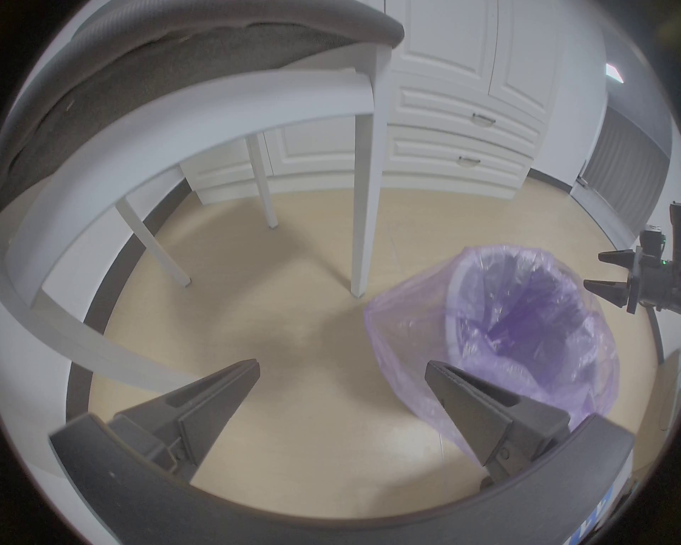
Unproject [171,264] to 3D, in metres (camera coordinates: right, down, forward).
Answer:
(-0.446, -0.023, 0.378)

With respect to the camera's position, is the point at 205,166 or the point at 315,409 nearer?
the point at 315,409

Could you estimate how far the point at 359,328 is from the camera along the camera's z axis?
0.372 meters

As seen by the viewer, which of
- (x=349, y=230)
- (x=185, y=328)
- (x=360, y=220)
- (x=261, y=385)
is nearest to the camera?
(x=360, y=220)

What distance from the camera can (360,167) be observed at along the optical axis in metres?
0.196

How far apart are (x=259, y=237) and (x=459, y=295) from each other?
0.564 m

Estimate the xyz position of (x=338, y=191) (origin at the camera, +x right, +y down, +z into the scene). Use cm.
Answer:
(-0.5, -33.7, 71.9)

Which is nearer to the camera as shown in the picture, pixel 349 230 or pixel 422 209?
pixel 349 230

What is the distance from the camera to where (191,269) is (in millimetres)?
480

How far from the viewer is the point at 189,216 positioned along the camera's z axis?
670 millimetres

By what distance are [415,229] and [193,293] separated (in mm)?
694

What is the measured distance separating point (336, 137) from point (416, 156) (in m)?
0.311

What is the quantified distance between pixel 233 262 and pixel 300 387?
0.393 metres

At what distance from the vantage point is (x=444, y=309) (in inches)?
5.46

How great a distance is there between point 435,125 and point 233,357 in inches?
35.80

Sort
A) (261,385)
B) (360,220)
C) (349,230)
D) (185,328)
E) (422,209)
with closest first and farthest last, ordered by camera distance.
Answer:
(360,220) < (261,385) < (185,328) < (349,230) < (422,209)

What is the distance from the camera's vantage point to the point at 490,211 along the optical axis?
0.648m

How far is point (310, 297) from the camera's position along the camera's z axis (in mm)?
418

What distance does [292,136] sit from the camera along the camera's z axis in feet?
1.759

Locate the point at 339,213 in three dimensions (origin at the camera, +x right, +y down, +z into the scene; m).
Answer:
(-0.001, -0.209, 0.621)

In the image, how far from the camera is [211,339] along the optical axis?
0.353 metres

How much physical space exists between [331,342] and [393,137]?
0.684 m

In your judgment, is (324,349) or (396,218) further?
(396,218)
